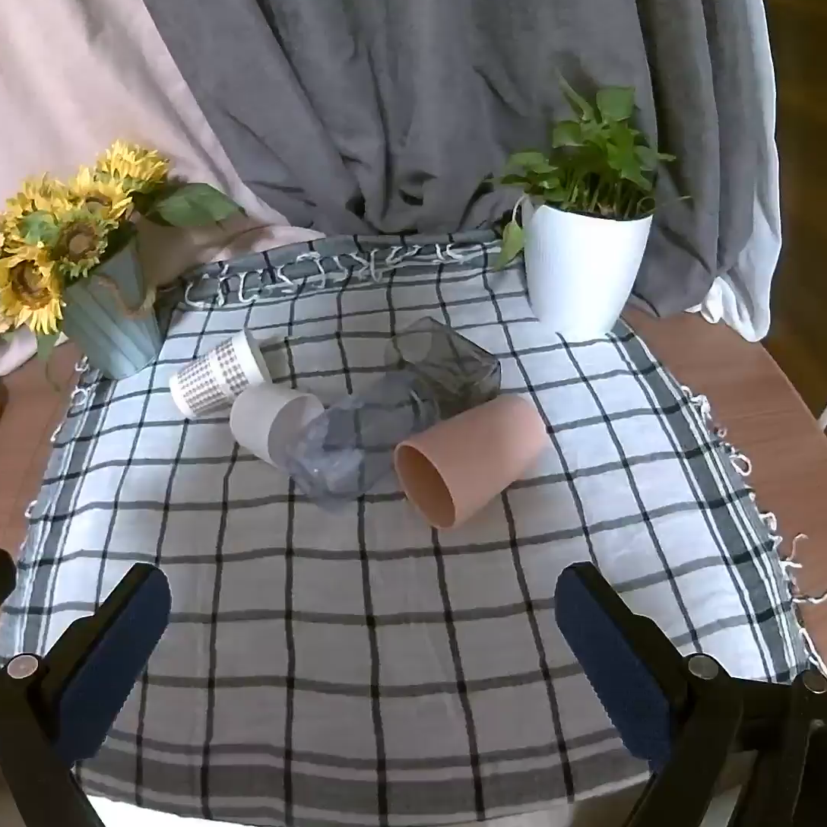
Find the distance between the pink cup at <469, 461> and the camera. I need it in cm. Close to 31.3 cm.
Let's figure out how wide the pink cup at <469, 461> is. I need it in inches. I'd estimate 2.5 in.
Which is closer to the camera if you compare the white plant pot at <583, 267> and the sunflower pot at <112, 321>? the white plant pot
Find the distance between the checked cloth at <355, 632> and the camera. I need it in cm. It's about 30.8 cm away.
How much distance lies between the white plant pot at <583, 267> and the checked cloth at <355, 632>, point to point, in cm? Estimated: 38.2 cm.
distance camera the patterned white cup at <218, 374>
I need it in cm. Its depth is about 43.3 cm.
